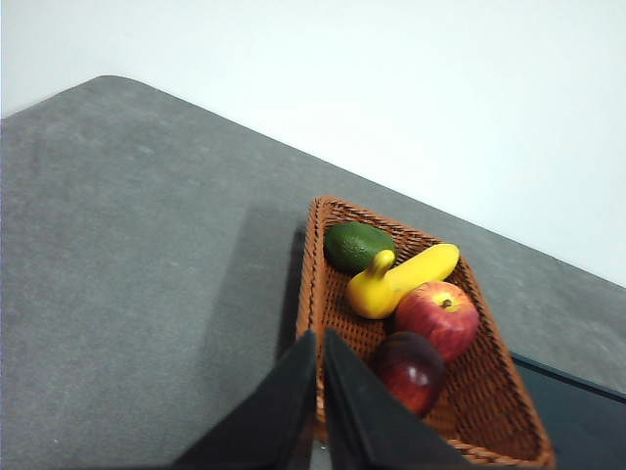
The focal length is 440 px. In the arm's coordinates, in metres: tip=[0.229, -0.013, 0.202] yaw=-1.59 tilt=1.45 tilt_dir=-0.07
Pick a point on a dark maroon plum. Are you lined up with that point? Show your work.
Dark maroon plum: at (410, 370)
Where the gripper would land if it went straight down: below the picture
Error right in the picture: about 0.115 m
Error up in the picture: about 0.138 m
Picture right, in the arm's axes = (cos(yaw), sin(yaw)) = (cos(-1.59), sin(-1.59)) = (-0.019, -1.000)
Picture up, in the arm's axes = (-sin(yaw), cos(yaw)) = (1.000, -0.019)
Move = error right * picture right + error up * picture up = 0.115 * (-0.019, -1.000) + 0.138 * (1.000, -0.019) = (0.136, -0.118) m
Goal = tip + move = (0.229, -0.013) + (0.136, -0.118) = (0.365, -0.131) m
Distance to move = sqrt(0.136^2 + (-0.118)^2) = 0.180 m
Lined up (within 0.02 m)? 0.180 >= 0.02, so no
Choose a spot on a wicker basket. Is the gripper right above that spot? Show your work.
Wicker basket: at (309, 293)
Where the gripper would land if it went straight down: below the picture
Error right in the picture: about 0.036 m
Error up in the picture: about 0.186 m
Picture right, in the arm's axes = (cos(yaw), sin(yaw)) = (cos(-1.59), sin(-1.59)) = (-0.019, -1.000)
Picture up, in the arm's axes = (-sin(yaw), cos(yaw)) = (1.000, -0.019)
Move = error right * picture right + error up * picture up = 0.036 * (-0.019, -1.000) + 0.186 * (1.000, -0.019) = (0.185, -0.040) m
Goal = tip + move = (0.229, -0.013) + (0.185, -0.040) = (0.414, -0.053) m
Distance to move = sqrt(0.185^2 + (-0.040)^2) = 0.189 m
Lined up (within 0.02 m)? 0.189 >= 0.02, so no
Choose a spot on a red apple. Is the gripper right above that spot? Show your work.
Red apple: at (436, 318)
Where the gripper would land if it went straight down: below the picture
Error right in the picture: about 0.150 m
Error up in the picture: about 0.205 m
Picture right, in the arm's axes = (cos(yaw), sin(yaw)) = (cos(-1.59), sin(-1.59)) = (-0.019, -1.000)
Picture up, in the arm's axes = (-sin(yaw), cos(yaw)) = (1.000, -0.019)
Move = error right * picture right + error up * picture up = 0.150 * (-0.019, -1.000) + 0.205 * (1.000, -0.019) = (0.202, -0.154) m
Goal = tip + move = (0.229, -0.013) + (0.202, -0.154) = (0.431, -0.167) m
Distance to move = sqrt(0.202^2 + (-0.154)^2) = 0.254 m
Lined up (within 0.02 m)? 0.254 >= 0.02, so no
